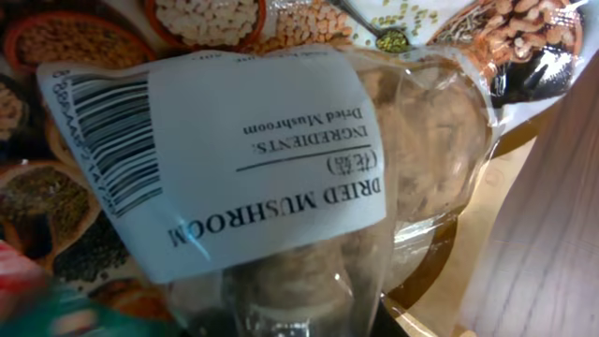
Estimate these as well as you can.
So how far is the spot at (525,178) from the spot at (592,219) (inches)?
1.7
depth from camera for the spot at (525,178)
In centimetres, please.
18.1
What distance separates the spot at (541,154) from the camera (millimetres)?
180
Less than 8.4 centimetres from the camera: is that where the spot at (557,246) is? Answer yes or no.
no
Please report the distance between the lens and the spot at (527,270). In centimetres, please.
18.1
